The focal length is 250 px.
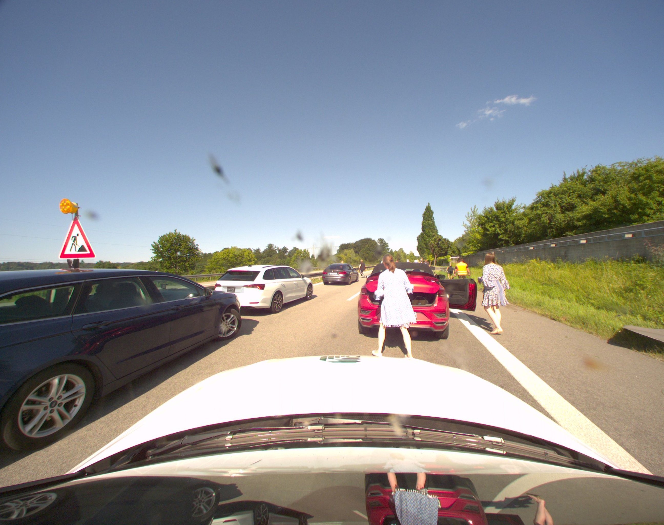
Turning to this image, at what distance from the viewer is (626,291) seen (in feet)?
25.9

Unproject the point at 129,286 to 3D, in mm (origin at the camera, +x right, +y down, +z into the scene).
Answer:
(-2796, 335, 3353)

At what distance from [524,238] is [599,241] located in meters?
12.1

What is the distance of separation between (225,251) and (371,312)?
44.0 m

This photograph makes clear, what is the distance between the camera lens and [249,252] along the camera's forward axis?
4531cm

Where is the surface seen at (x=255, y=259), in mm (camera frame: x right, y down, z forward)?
(-14793, -328, 45012)

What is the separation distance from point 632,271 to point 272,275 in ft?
40.3

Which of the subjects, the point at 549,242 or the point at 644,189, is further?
the point at 549,242

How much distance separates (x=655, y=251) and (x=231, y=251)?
46229mm

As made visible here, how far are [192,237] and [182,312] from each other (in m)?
37.0

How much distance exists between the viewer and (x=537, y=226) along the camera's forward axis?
17.2 m

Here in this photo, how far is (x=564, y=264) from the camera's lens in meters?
13.1

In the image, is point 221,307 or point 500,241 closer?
point 221,307

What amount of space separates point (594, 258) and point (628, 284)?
3.72 m

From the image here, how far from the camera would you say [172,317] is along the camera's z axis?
3469 mm

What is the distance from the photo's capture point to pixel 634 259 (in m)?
9.73

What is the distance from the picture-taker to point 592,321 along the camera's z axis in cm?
563

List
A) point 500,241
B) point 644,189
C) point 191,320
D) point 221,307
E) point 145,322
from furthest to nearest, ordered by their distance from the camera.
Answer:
point 500,241
point 644,189
point 221,307
point 191,320
point 145,322

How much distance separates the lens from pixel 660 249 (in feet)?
26.7

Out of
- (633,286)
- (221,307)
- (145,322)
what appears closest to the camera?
(145,322)

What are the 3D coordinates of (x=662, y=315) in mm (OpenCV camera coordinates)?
(8324, 1369, 6343)

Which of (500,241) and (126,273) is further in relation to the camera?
(500,241)

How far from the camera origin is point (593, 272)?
1035 cm
